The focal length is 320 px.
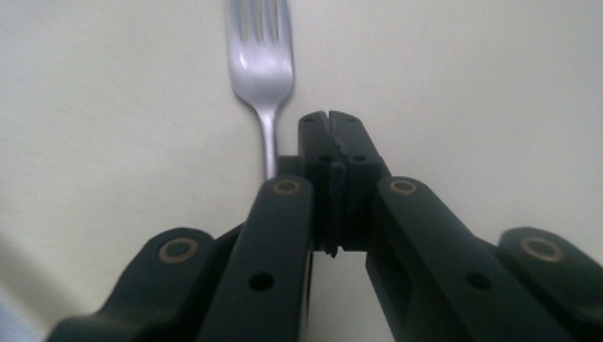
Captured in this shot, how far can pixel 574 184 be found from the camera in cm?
14.9

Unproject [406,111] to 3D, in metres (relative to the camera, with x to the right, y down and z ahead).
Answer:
(0.044, -0.025, 0.135)

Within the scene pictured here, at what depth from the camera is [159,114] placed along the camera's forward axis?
12.0 cm

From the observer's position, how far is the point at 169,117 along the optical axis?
120 mm

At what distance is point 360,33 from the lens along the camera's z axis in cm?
13.2

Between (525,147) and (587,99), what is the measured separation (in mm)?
45

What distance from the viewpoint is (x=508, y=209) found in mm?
142

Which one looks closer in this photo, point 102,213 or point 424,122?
point 102,213

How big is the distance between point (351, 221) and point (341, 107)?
5.7cm

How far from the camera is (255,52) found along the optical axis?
4.90 inches

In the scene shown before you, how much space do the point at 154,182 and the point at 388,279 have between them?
0.290 feet

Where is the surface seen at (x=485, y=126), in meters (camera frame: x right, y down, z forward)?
(0.082, -0.020, 0.142)

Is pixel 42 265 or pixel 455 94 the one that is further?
pixel 455 94

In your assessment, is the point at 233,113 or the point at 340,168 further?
the point at 233,113

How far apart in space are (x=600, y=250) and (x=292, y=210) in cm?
16.8

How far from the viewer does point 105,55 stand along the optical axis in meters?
0.118

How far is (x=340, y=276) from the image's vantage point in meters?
0.127

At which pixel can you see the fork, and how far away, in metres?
[262, 65], 0.125 metres
